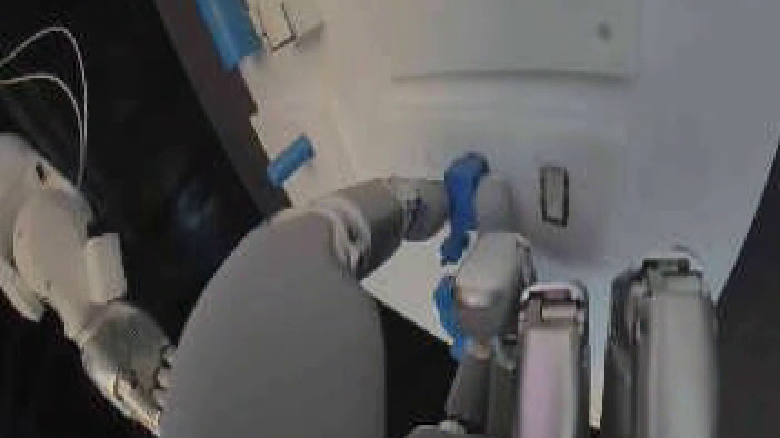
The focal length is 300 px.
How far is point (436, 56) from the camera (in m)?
0.116
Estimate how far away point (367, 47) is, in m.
0.139
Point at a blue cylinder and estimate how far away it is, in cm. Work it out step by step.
Pixel: (298, 150)
Edge pixels: (268, 179), (310, 142)
Size in the image = sqrt((310 - 268)^2 + (179 - 142)^2) = 56 px
True size: about 3.8 cm
Depth = focal length * true size / size in the image = 300 * 3.8 / 56 = 20.4 cm
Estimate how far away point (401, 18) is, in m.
0.115
